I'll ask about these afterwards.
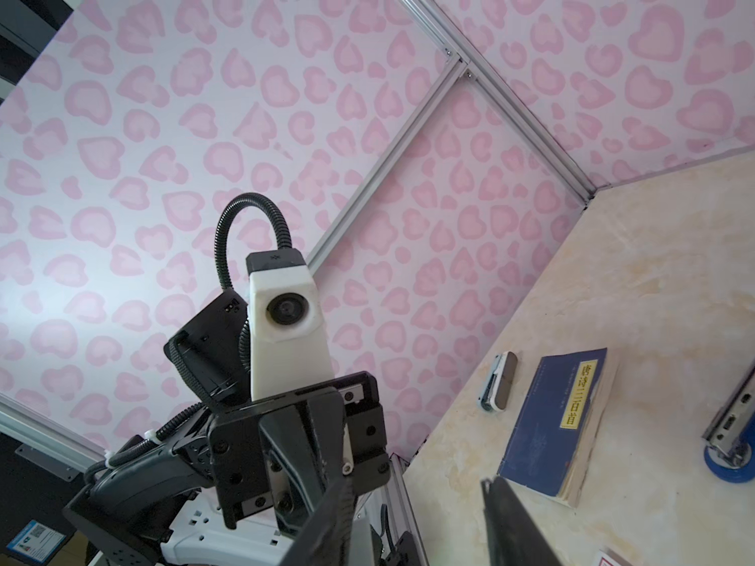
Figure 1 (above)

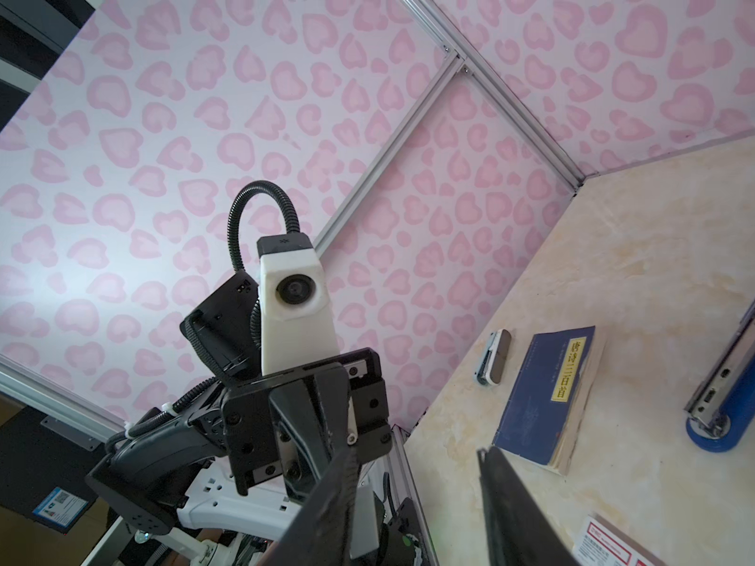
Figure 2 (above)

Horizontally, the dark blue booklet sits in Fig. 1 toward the right.
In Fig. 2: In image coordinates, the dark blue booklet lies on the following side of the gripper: right.
